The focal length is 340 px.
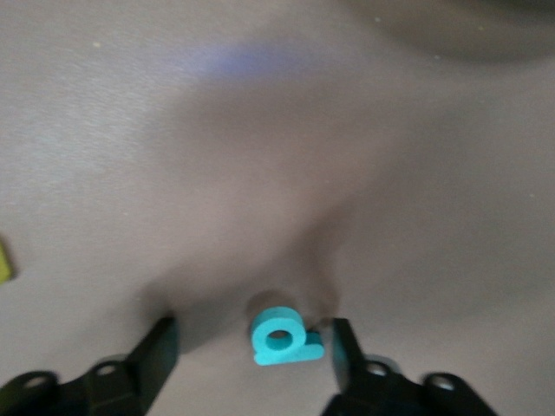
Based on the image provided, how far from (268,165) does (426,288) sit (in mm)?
92

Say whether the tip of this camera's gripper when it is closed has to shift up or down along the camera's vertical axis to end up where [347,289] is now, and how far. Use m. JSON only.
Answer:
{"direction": "up", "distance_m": 0.024}

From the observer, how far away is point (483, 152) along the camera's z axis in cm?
13.7

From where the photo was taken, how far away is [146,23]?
0.375 feet

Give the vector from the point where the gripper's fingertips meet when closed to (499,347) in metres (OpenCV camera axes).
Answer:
(0.121, 0.010, 0.003)

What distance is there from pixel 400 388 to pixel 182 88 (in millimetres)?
126

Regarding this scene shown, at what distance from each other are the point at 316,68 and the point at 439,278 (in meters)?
0.107

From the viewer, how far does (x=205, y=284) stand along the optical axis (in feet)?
0.472

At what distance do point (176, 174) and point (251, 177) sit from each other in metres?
0.029

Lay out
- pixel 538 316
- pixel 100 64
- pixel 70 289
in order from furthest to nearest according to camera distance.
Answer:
1. pixel 538 316
2. pixel 70 289
3. pixel 100 64

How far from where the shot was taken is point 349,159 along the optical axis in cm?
13.4

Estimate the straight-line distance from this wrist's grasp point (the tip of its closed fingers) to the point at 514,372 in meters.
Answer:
0.135

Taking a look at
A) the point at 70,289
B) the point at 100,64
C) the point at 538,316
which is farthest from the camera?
the point at 538,316

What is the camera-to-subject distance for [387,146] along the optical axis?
133 millimetres

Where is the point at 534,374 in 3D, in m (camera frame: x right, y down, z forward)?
(0.133, 0.086, 0.173)

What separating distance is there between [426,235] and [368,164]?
0.138 feet

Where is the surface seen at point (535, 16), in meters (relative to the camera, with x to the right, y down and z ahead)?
(0.093, -0.071, 0.122)

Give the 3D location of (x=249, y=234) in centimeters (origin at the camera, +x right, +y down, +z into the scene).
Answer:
(-1.3, 1.0, 13.9)

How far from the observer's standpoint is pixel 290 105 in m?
0.126

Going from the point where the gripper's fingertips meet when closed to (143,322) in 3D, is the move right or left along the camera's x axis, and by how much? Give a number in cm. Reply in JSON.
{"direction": "left", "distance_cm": 4.9}

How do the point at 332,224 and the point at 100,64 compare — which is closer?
the point at 100,64

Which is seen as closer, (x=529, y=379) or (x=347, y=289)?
(x=347, y=289)

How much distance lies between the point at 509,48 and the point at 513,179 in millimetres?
53

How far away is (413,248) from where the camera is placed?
14.7 centimetres

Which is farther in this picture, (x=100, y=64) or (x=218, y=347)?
(x=218, y=347)

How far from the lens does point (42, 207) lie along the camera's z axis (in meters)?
0.129

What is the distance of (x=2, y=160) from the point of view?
0.123m
